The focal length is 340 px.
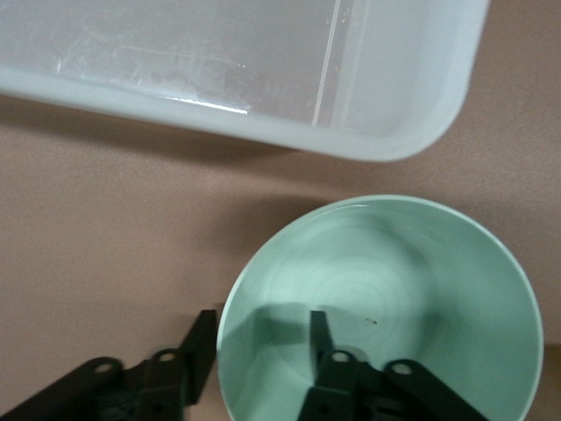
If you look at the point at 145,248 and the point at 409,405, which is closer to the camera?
the point at 409,405

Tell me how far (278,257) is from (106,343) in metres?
0.093

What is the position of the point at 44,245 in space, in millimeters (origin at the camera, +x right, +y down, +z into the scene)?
(-111, 14, 156)

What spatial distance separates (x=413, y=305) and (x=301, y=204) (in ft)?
0.239

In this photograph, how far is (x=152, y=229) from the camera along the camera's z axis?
156mm

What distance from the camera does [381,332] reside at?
165mm

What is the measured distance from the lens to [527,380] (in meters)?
0.128

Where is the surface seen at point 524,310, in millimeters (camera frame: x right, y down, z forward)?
(92, 37, 129)

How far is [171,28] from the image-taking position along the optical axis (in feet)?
0.489

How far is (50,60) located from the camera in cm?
14.9

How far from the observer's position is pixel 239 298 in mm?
128

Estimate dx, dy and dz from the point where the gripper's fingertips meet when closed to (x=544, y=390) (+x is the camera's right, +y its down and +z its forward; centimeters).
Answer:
(14.2, 2.7, 0.6)

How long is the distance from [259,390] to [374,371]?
0.165ft

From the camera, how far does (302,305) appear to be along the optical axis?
159 mm

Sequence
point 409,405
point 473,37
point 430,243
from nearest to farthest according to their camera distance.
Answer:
1. point 473,37
2. point 409,405
3. point 430,243

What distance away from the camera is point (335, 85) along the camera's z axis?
0.502ft

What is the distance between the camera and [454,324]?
0.511 feet

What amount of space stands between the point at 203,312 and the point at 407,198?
102mm

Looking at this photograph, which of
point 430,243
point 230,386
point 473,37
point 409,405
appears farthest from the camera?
point 430,243

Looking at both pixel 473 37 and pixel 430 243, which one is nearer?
pixel 473 37

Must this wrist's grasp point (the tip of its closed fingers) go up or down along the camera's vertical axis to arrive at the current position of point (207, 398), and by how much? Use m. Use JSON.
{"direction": "down", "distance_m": 0.028}

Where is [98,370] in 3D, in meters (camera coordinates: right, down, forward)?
(-0.058, 0.049, 0.106)

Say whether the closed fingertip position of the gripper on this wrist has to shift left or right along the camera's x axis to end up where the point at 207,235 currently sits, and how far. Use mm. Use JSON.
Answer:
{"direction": "left", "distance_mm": 25}

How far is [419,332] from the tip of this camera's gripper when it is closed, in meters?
0.077

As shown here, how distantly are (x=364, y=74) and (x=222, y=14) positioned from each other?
0.069 meters

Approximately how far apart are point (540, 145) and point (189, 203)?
0.543 feet

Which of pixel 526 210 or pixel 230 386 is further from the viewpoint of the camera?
pixel 526 210
